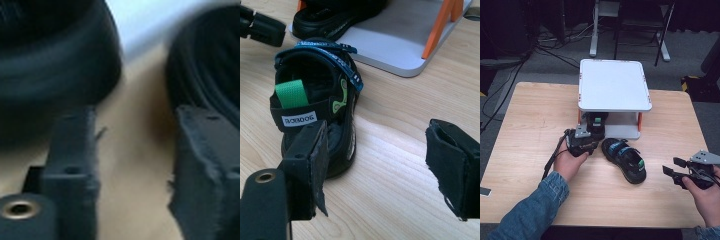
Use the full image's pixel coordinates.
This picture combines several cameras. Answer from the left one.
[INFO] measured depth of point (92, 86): 12.4 centimetres
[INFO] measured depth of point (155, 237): 13.7 centimetres
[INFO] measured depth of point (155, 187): 14.8 centimetres
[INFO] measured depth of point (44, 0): 13.7 centimetres
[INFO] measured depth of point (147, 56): 18.5 centimetres
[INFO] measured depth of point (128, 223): 13.9 centimetres
